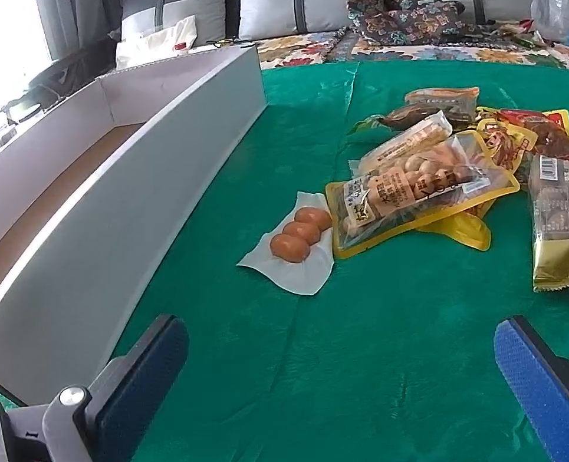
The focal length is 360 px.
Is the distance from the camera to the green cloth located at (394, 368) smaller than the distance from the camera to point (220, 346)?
yes

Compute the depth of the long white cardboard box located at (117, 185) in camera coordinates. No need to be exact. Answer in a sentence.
The camera is 243 millimeters from the long white cardboard box located at (117, 185).

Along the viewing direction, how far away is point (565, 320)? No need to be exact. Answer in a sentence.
Point (565, 320) sits about 173 millimeters away.

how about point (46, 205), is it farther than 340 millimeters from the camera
yes

